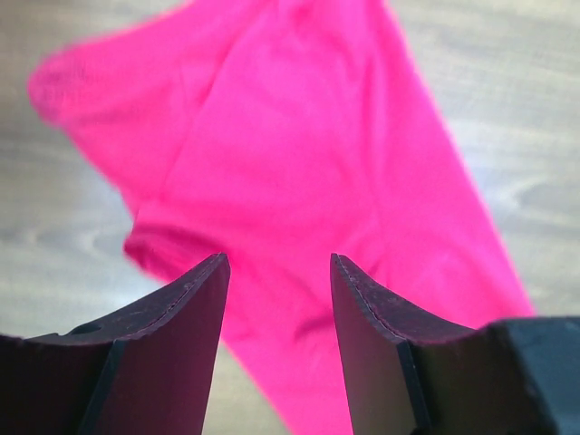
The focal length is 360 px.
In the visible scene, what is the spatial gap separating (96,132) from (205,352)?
18.0cm

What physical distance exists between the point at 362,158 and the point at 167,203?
0.436 ft

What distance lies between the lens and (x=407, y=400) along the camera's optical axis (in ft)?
0.192

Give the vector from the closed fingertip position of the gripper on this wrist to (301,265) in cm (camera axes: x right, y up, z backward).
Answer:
(1.2, -1.3, -9.0)

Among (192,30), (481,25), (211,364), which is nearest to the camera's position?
(211,364)

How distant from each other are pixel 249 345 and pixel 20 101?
0.215 metres

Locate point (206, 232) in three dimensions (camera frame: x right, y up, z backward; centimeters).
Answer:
(-5.8, -0.7, -23.9)

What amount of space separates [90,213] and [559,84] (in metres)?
0.341

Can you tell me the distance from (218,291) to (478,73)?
0.769ft

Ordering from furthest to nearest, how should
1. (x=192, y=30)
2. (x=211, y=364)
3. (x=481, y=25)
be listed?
(x=481, y=25), (x=192, y=30), (x=211, y=364)

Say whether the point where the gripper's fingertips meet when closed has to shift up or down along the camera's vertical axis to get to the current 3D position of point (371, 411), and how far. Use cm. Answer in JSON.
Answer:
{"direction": "down", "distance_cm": 2.6}

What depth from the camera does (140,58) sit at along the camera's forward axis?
221 millimetres

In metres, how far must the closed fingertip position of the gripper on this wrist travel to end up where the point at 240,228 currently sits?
0.092

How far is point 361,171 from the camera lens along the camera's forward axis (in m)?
0.236

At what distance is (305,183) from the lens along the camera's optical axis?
0.233 metres

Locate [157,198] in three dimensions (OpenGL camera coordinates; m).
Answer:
(-0.090, 0.016, -0.235)

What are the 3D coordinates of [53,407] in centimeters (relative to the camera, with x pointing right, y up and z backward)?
(-3.2, -2.5, -4.7)

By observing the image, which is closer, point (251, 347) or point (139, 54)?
point (139, 54)

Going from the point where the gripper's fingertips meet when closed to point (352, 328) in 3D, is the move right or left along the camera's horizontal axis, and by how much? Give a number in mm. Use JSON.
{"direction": "right", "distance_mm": 23}

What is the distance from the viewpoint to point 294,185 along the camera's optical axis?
0.232 m

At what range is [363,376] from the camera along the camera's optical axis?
0.086 m

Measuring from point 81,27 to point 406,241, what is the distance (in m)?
0.250

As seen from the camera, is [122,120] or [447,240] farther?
[447,240]

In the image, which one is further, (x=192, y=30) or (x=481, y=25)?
(x=481, y=25)

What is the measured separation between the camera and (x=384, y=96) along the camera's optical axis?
0.772 ft

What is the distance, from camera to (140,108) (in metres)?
0.225

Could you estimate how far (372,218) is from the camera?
240 mm
